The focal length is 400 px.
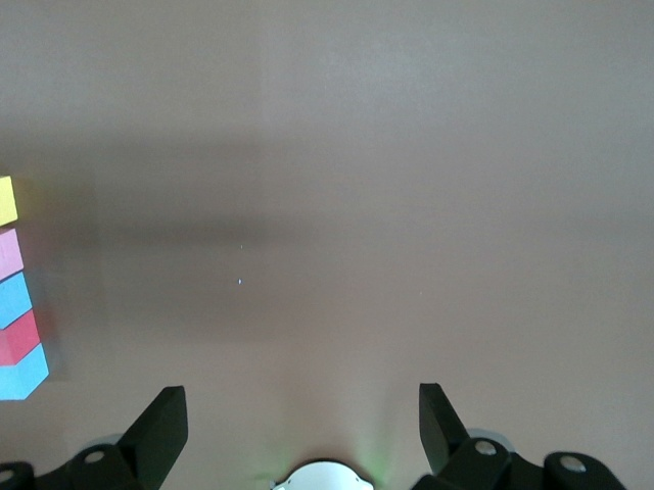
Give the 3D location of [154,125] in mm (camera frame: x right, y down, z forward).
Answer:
(-229, -159, 514)

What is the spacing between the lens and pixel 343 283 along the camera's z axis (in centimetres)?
60.5

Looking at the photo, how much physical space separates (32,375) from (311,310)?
1.420 feet

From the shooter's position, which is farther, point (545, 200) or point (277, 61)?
point (545, 200)

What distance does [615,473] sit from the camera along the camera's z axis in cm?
77.0

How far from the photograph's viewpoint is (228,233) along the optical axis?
0.569m

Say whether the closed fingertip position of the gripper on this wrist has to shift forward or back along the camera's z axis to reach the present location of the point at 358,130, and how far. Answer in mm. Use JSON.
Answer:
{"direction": "forward", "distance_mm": 365}

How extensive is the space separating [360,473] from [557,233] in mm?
553

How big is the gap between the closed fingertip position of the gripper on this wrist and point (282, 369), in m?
0.515

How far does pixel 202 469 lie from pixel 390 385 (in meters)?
0.383

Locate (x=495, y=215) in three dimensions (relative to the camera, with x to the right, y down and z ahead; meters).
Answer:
(0.243, -0.045, 0.579)

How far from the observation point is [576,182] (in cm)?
56.6

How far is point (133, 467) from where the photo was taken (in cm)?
11.0

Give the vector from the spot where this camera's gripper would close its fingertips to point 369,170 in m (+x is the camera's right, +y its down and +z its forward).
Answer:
(0.066, -0.165, 0.385)

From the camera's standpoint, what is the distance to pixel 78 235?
560 millimetres

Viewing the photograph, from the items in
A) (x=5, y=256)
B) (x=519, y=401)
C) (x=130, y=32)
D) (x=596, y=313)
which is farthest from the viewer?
(x=519, y=401)

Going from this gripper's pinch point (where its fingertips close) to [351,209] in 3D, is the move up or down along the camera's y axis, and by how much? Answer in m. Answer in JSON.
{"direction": "up", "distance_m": 0.112}

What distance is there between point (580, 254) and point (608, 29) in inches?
12.21

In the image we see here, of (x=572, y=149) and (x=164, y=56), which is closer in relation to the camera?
(x=164, y=56)

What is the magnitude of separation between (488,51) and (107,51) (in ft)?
1.567

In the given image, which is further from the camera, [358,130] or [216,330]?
[216,330]

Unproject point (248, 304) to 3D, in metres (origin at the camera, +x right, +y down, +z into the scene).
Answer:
(-0.124, 0.090, 0.609)

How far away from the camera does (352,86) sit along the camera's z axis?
1.673ft

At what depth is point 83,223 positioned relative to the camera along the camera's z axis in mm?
554

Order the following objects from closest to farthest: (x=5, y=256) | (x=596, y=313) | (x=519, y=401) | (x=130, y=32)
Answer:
(x=130, y=32) → (x=5, y=256) → (x=596, y=313) → (x=519, y=401)

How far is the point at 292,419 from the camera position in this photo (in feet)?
2.267

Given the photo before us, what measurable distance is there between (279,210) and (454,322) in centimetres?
33.1
